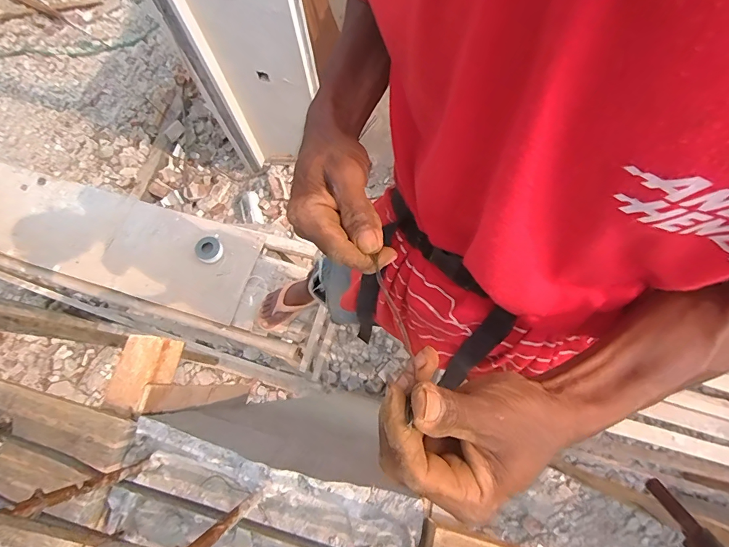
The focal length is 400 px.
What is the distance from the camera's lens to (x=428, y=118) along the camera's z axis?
0.28m

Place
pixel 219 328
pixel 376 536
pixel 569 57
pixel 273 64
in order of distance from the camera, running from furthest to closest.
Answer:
pixel 273 64
pixel 219 328
pixel 376 536
pixel 569 57

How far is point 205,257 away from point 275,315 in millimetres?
315

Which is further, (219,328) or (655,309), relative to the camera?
(219,328)

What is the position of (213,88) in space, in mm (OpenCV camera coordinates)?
(-801, -977, 2115)

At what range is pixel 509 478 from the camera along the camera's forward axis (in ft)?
0.71

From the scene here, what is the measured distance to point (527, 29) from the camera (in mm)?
175

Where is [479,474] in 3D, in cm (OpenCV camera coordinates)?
(6.1, 10.7, 21.3)

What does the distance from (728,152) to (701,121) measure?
1.8 cm

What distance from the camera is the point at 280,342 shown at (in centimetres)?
129.2

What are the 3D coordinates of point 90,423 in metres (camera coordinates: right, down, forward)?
(-0.241, 0.131, 0.351)

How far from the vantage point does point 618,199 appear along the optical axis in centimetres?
20.7

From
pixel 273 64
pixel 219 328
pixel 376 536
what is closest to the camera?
pixel 376 536

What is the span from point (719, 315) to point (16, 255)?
1.75 metres

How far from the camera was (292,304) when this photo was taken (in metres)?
1.24

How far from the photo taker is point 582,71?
16.7 centimetres

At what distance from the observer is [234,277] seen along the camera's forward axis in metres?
1.31

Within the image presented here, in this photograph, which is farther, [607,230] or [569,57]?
[607,230]

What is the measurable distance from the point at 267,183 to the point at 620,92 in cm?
280.1

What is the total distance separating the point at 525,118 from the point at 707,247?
12.5 cm

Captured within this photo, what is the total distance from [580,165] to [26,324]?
1603 mm

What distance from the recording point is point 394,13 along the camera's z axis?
0.26 metres

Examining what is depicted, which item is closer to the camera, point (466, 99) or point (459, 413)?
point (459, 413)
